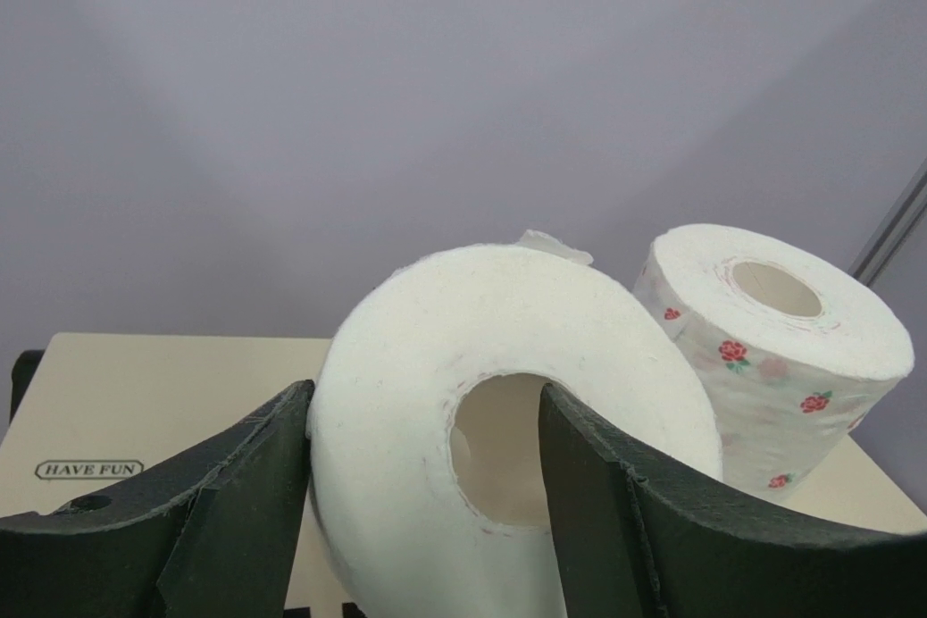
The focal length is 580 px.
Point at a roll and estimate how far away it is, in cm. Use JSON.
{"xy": [789, 336], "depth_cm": 22.4}
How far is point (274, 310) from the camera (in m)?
0.547
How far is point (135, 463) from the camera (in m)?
0.259
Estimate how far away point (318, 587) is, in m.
0.229
